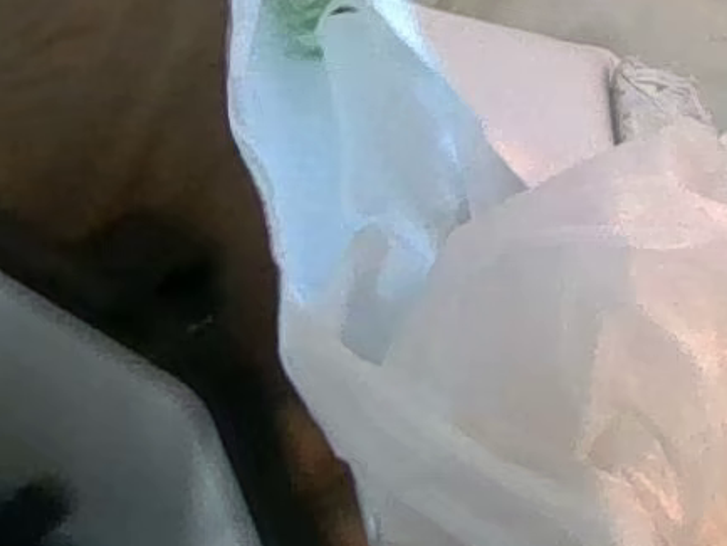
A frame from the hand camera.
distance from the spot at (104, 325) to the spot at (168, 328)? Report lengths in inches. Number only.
1.5
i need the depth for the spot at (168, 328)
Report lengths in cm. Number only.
58.2
